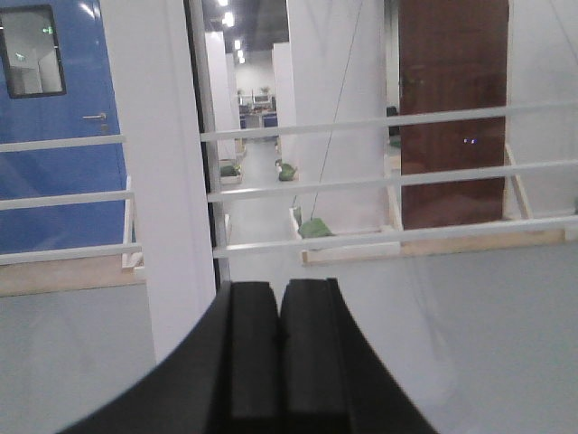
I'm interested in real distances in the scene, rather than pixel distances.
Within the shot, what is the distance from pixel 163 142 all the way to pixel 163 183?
0.044m

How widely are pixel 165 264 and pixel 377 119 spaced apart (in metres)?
0.293

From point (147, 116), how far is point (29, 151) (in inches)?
6.70

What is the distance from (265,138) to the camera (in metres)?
0.538

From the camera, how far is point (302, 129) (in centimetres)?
53.0

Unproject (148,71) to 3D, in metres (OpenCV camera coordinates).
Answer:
(-0.138, -0.129, 0.459)

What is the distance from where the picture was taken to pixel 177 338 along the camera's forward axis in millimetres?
512

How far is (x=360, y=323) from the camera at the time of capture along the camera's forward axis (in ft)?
1.874

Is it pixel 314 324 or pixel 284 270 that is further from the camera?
pixel 284 270

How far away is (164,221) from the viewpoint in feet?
1.597

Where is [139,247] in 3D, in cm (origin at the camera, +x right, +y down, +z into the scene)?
(-16.1, 5.7, 50.1)

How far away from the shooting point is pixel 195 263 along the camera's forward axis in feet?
1.595

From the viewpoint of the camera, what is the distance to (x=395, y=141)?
531 millimetres

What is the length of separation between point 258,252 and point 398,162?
19.7 cm

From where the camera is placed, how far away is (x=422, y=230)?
1.705 feet

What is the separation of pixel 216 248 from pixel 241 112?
0.542 feet

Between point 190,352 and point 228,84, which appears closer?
point 190,352

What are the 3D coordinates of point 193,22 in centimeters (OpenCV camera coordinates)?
(-9.5, -18.8, 47.8)

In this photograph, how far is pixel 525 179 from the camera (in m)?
0.514

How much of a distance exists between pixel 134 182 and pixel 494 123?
41.6 cm
